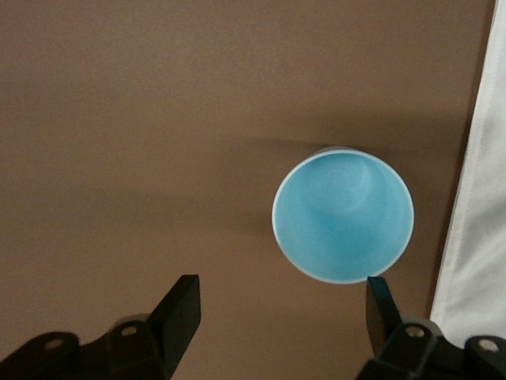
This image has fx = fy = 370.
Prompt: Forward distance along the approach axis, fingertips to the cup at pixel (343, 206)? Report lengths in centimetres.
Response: 12.2 centimetres along the approach axis.

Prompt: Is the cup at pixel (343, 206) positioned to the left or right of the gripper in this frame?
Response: For the cup at pixel (343, 206), it's right.

